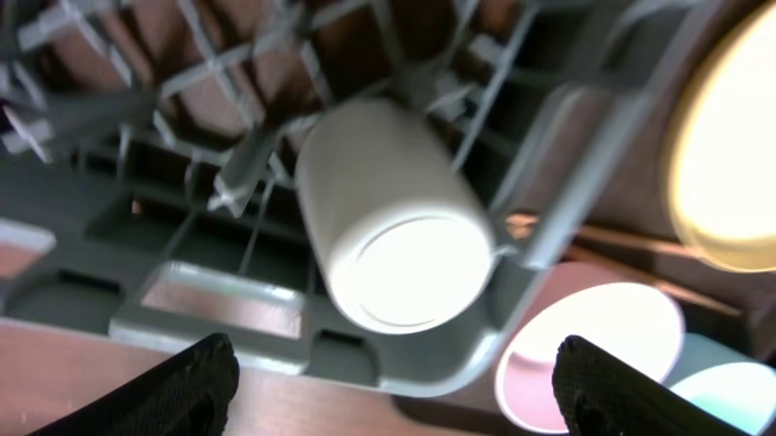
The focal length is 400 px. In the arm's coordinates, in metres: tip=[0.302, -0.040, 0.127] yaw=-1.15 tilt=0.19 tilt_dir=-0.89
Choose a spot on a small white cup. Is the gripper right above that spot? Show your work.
Small white cup: at (397, 224)
Spot straight below the gripper: (368, 281)
Error right in the image ≈ 0.009 m
Error up in the image ≈ 0.020 m
Image right, in the arm's axes = (cos(yaw), sin(yaw)) = (cos(-1.15), sin(-1.15)) = (0.408, -0.913)
Image up, in the arm's axes = (-sin(yaw), cos(yaw)) = (0.913, 0.408)
Move = error right × image right + error up × image up = 0.009 × (0.408, -0.913) + 0.020 × (0.913, 0.408) = (0.022, 0.000) m
New position = tip + move = (0.302, -0.040) + (0.022, 0.000) = (0.324, -0.040) m
Distance to move = √(0.022² + 0.000²) = 0.022 m
Lined up (within 0.02 m)? 0.022 ≥ 0.02, so no
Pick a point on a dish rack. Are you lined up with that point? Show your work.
Dish rack: at (152, 224)
Spot straight below the gripper: (368, 281)
Error right in the image ≈ -0.098 m
Error up in the image ≈ -0.012 m (as if seen from straight overhead; perspective puts the point's pixel above the landing spot)
Image right, in the arm's axes = (cos(yaw), sin(yaw)) = (cos(-1.15), sin(-1.15)) = (0.408, -0.913)
Image up, in the arm's axes = (-sin(yaw), cos(yaw)) = (0.913, 0.408)
Move = error right × image right + error up × image up = -0.098 × (0.408, -0.913) + (-0.012) × (0.913, 0.408) = (-0.051, 0.085) m
New position = tip + move = (0.302, -0.040) + (-0.051, 0.085) = (0.251, 0.045) m
Distance to move = √((-0.051)² + 0.085²) = 0.099 m
Lined up (within 0.02 m)? 0.099 ≥ 0.02, so no
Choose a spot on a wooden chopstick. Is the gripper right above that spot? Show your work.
Wooden chopstick: at (608, 236)
Spot straight below the gripper: (368, 281)
Error right in the image ≈ 0.172 m
Error up in the image ≈ -0.044 m (as if seen from straight overhead; perspective puts the point's pixel above the landing spot)
Image right, in the arm's axes = (cos(yaw), sin(yaw)) = (cos(-1.15), sin(-1.15)) = (0.408, -0.913)
Image up, in the arm's axes = (-sin(yaw), cos(yaw)) = (0.913, 0.408)
Move = error right × image right + error up × image up = 0.172 × (0.408, -0.913) + (-0.044) × (0.913, 0.408) = (0.030, -0.175) m
New position = tip + move = (0.302, -0.040) + (0.030, -0.175) = (0.332, -0.215) m
Distance to move = √(0.030² + (-0.175)²) = 0.178 m
Lined up (within 0.02 m)? 0.178 ≥ 0.02, so no
